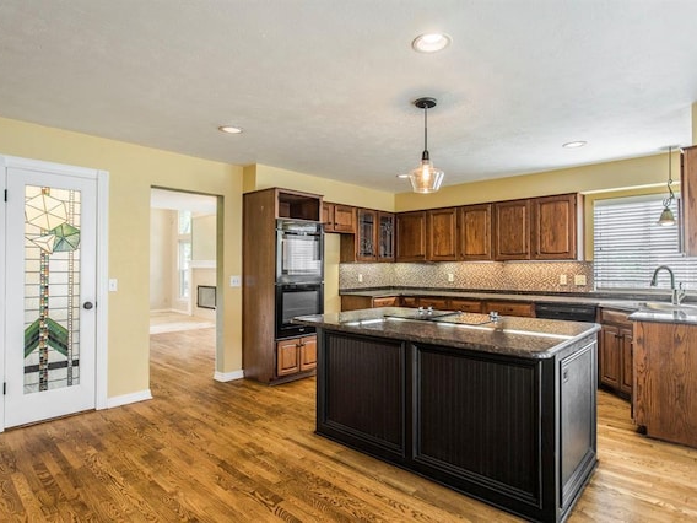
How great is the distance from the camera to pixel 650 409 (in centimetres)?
313

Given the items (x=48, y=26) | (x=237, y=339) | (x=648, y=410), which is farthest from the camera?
(x=237, y=339)

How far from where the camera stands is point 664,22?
79.3 inches

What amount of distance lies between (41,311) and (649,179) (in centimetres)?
608

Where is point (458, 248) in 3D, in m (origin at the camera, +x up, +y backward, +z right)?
(0.18, -5.95, 1.57)

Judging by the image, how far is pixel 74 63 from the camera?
2467 mm

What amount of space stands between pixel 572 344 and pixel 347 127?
2397 mm

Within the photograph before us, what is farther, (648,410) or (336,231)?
(336,231)

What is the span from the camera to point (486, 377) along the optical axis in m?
2.31

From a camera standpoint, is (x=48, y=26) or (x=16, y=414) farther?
(x=16, y=414)

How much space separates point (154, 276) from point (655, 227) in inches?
436

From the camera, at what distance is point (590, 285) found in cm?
507

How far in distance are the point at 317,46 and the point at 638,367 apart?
3.28 meters

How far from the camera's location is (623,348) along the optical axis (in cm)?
400

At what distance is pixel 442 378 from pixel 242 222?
3333 mm

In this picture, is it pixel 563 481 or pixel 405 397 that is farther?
pixel 405 397

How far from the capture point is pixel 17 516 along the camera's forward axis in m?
2.25

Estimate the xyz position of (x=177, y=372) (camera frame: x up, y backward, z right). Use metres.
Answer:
(-1.38, -5.23, -2.12)

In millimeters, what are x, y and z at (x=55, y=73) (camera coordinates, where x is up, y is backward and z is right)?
(1155, -2601, -1794)

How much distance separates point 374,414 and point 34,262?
3094mm

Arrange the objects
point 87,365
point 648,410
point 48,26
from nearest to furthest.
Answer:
point 48,26
point 648,410
point 87,365

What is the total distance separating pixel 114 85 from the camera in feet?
9.06

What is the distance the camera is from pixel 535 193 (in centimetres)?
529
